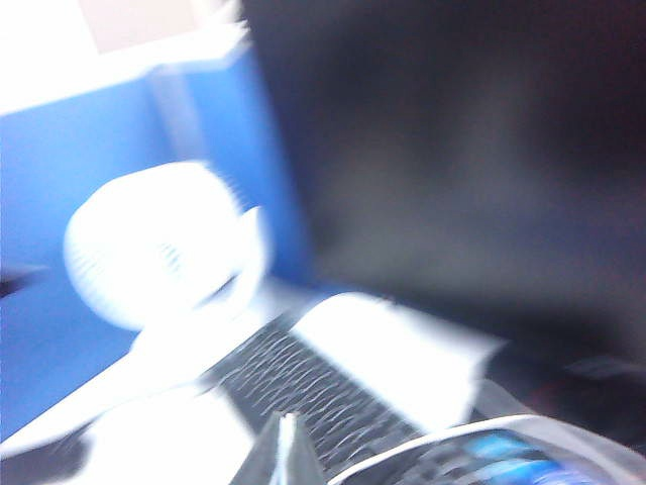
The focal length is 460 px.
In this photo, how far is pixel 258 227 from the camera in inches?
29.21

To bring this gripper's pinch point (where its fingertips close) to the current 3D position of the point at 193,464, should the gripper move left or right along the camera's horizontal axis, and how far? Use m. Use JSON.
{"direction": "left", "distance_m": 0.145}

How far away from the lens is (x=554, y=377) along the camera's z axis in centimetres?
52.4

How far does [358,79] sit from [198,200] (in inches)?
12.79

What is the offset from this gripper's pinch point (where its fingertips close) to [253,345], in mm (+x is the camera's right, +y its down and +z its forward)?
(-96, 108, 547)

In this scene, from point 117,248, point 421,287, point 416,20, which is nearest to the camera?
point 416,20

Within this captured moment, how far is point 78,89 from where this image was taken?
0.660m

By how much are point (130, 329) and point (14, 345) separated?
0.556 feet

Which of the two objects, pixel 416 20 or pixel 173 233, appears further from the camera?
pixel 173 233

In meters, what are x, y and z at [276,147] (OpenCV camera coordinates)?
(-0.054, -0.096, 0.470)

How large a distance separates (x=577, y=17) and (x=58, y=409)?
0.737m

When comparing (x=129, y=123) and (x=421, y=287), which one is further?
(x=129, y=123)

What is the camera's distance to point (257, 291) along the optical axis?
81.0 centimetres

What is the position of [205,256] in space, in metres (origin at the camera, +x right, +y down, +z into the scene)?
(-0.163, 0.020, 0.606)

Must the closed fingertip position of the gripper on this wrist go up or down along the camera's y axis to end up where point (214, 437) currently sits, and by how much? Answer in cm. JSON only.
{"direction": "down", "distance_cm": 19.8}

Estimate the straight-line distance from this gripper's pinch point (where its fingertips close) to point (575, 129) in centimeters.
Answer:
28.1

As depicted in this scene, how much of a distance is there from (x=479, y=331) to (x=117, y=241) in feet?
1.517

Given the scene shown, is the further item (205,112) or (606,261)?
(205,112)

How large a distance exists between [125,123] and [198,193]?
0.211 m

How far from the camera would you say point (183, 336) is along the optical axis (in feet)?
2.358

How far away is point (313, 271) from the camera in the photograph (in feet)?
1.772

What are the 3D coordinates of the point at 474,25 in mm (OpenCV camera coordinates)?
(95, -140, 299)

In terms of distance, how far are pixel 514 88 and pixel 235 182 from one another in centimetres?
49.6

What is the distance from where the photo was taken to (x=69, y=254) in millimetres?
672

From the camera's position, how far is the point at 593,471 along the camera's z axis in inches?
16.58

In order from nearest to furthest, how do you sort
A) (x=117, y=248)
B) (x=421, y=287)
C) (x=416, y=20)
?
(x=416, y=20)
(x=421, y=287)
(x=117, y=248)

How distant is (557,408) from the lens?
484mm
